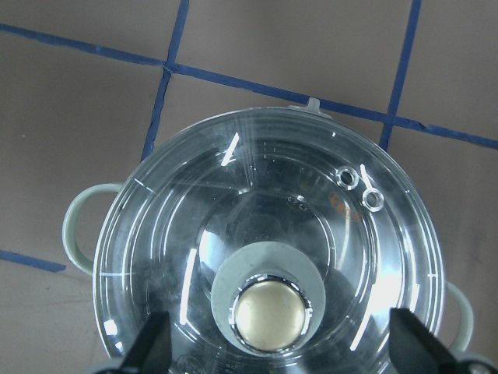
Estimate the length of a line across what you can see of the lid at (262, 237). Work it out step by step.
Real span: about 22.8 cm
Edges: (99, 238), (435, 236)
Span in the image = sqrt((435 - 99)^2 + (238 - 236)^2) = 336 px
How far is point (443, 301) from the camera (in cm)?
24.8
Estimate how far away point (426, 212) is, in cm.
24.5
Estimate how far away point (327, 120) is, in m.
0.245
